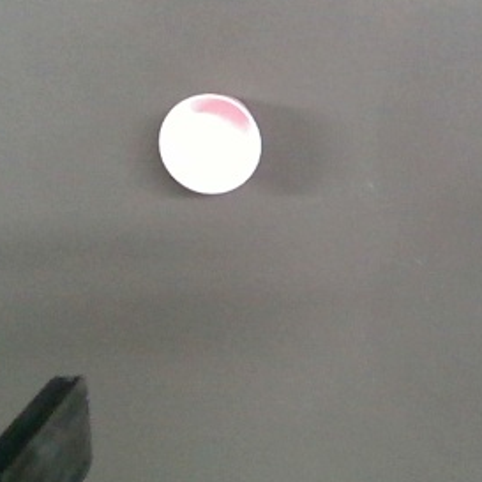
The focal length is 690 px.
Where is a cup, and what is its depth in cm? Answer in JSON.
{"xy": [212, 145], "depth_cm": 53.3}
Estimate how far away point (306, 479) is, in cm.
66.4
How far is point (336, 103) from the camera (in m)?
0.600
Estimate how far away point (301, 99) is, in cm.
59.8
